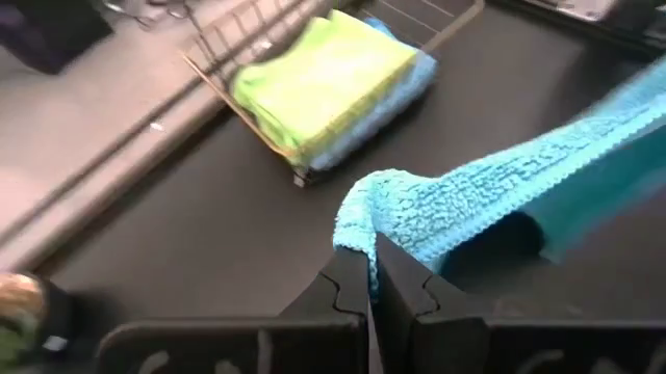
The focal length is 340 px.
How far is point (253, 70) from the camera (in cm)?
44.2
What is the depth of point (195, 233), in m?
0.411
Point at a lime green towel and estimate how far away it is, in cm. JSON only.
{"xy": [306, 91], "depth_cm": 41.1}
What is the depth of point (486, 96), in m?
0.448
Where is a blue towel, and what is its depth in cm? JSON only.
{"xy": [410, 87], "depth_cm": 42.8}
